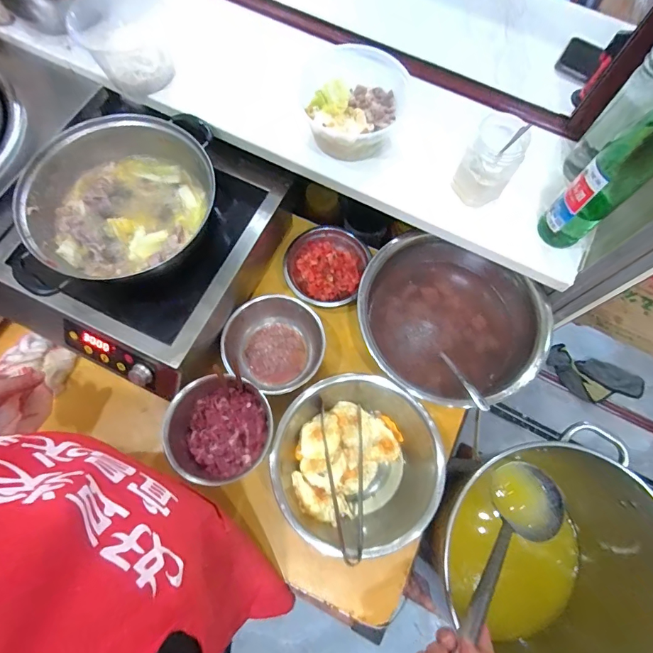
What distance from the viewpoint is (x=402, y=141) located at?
0.65 metres

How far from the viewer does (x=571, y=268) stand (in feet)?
1.98

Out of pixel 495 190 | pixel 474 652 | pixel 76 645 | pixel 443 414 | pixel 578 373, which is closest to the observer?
pixel 76 645

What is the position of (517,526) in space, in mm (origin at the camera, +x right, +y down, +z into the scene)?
(332, 347, 698)

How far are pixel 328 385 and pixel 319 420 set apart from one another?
0.09 meters

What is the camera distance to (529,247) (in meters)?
0.64

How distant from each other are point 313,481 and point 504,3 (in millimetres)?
909

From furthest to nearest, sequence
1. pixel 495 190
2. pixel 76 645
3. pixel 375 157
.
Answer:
pixel 375 157 → pixel 495 190 → pixel 76 645

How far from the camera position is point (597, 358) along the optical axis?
1408 mm

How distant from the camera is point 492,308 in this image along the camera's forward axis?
0.72 meters

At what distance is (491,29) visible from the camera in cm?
72.4

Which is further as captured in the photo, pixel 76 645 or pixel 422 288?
pixel 422 288

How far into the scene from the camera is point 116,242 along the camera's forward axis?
615 millimetres

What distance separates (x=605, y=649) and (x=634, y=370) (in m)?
1.09

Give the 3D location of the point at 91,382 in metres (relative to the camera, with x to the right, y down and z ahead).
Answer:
(-0.415, 0.100, 0.720)

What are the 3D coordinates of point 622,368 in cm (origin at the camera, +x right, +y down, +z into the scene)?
(103.1, 14.7, 139.8)

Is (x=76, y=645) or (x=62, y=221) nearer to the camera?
(x=76, y=645)

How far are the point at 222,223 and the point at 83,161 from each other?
23.1 centimetres

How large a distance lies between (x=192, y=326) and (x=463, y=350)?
470 mm

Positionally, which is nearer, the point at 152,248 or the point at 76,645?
the point at 76,645

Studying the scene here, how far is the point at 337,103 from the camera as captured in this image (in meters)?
0.59

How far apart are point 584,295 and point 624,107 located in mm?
248

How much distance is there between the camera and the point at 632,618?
596 mm
